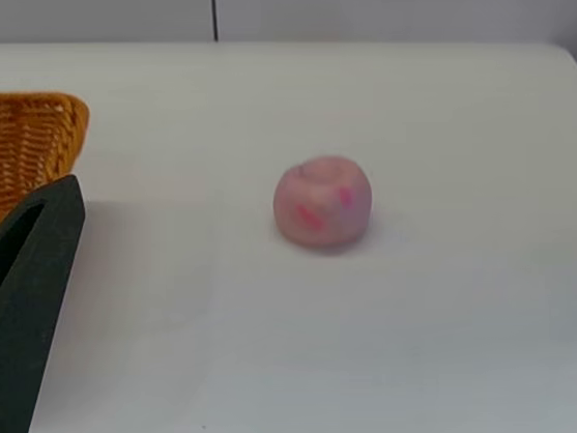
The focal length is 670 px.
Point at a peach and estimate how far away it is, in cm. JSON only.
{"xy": [321, 200], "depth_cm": 40.7}
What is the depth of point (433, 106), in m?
0.58
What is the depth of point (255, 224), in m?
0.46
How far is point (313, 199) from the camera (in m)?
0.41
